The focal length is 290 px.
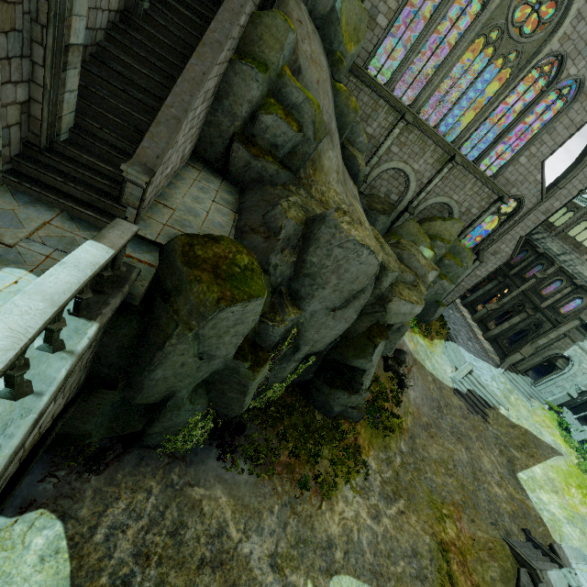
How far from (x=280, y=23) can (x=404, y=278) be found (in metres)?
10.3

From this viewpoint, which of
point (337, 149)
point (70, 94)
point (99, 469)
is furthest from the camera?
point (337, 149)

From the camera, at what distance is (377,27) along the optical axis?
16.7 metres

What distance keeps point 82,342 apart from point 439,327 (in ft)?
89.0

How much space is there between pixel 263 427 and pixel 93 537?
6.05 metres

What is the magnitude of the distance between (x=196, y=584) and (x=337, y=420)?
7682mm

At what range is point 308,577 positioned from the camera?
9.52 m

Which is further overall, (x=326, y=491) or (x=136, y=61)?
(x=326, y=491)

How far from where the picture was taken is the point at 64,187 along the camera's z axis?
6207 millimetres

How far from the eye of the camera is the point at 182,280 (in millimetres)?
6148

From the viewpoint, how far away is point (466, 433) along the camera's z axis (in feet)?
63.6

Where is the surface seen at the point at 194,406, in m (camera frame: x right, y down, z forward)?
(-2.86, 3.29, 8.52)

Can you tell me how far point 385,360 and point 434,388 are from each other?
6747 mm

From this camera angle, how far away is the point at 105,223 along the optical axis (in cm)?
640

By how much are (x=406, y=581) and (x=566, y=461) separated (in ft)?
57.1

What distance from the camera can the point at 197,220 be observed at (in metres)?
8.38

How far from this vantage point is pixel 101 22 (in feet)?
21.6

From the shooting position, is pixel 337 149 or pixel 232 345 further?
pixel 337 149

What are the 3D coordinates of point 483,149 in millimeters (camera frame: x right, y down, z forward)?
(13729, -10354, 21172)

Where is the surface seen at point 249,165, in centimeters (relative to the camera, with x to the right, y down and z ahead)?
(-162, -466, 1068)

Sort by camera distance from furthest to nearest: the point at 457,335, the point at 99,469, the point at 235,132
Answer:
the point at 457,335, the point at 235,132, the point at 99,469

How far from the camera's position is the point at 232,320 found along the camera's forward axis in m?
6.59

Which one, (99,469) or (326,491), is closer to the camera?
(99,469)
